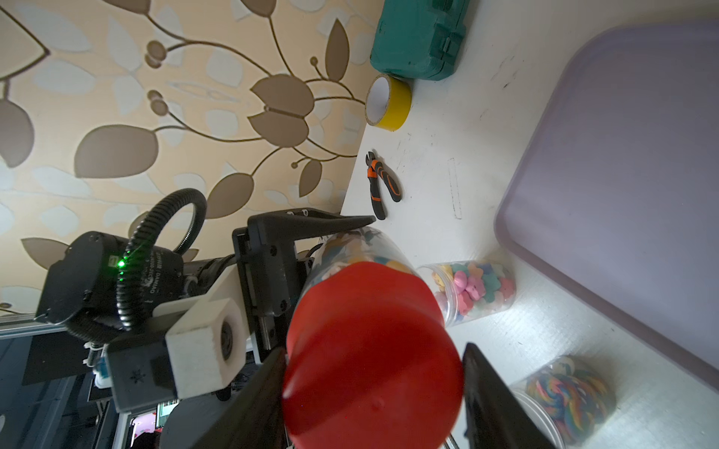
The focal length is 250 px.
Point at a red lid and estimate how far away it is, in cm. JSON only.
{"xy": [375, 379], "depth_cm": 8.1}
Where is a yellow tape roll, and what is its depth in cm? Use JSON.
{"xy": [388, 103], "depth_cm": 44.9}
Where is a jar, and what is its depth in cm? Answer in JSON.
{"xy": [473, 289], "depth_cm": 26.1}
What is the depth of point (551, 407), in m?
0.191
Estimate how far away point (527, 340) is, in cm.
28.9
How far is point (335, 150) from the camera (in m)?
0.681
